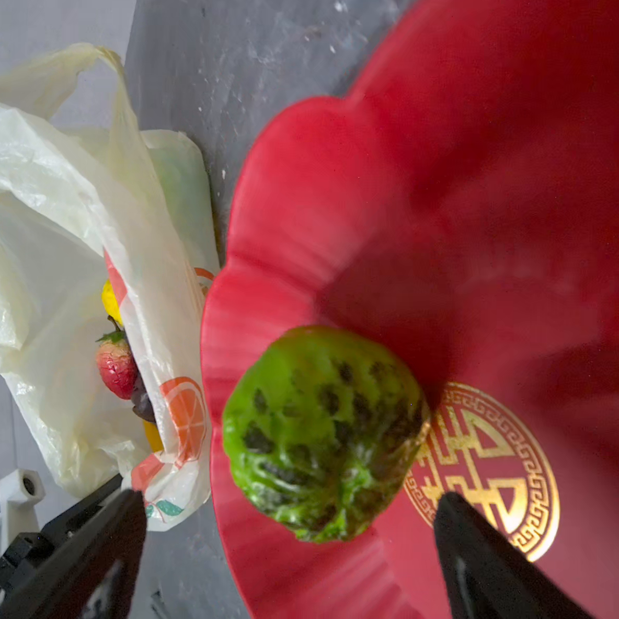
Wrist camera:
- A lid slides in horizontally and hides the green bumpy ball only after hiding the red strawberry @ (115, 363). From which side of the image does it enter: right or left?
(A) right (B) left
- B
- To slip past the red strawberry @ (115, 363) without contact, should the gripper travel along the left or right part of the frame?
(A) right (B) left
- A
- If the two objects were actually the same size, which would look bigger in the image, the red strawberry @ (115, 363) or the green bumpy ball?
(A) the red strawberry (B) the green bumpy ball
- B
- If the red strawberry @ (115, 363) is ranked as more distant from the camera than the green bumpy ball, is that ranking wrong or correct?
(A) correct (B) wrong
- A
